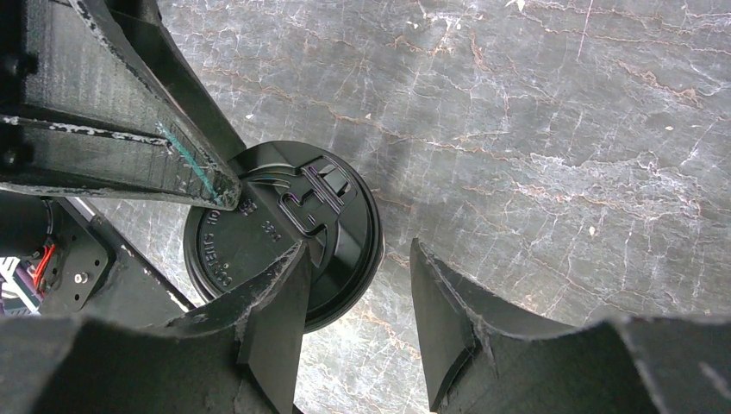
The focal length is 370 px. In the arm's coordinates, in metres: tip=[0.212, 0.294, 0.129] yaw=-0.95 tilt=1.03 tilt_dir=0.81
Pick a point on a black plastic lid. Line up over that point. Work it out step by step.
Black plastic lid: pixel (259, 233)
Where the gripper would land: (364, 250)
Offset right in the picture ≈ -0.044 m
Offset up in the picture ≈ 0.007 m
Picture right, in the arm's axes = (cos(yaw), sin(yaw)) = (cos(-0.95), sin(-0.95)) = (0.582, -0.813)
Picture up, in the arm's axes = (-sin(yaw), cos(yaw)) = (0.813, 0.582)
Move = offset right × picture right + offset up × picture up = -0.044 × (0.582, -0.813) + 0.007 × (0.813, 0.582) = (-0.020, 0.040) m
Goal = tip + move = (0.212, 0.294) + (-0.020, 0.040) = (0.192, 0.334) m
Length of the move = √((-0.020)² + 0.040²) = 0.045 m
Lined up before the move (within 0.02 m)? 0.045 ≥ 0.02, so no
